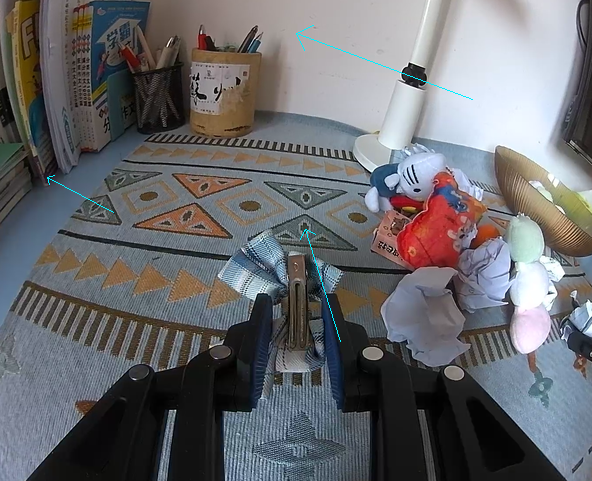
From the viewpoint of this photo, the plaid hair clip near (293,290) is 12.0 cm away.
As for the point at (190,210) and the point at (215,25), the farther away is the point at (215,25).
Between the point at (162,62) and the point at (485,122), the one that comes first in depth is the point at (162,62).
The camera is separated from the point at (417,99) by 30.4 cm.
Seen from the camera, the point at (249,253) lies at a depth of 13.6 cm.
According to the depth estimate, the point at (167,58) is 27.4 cm from the camera.
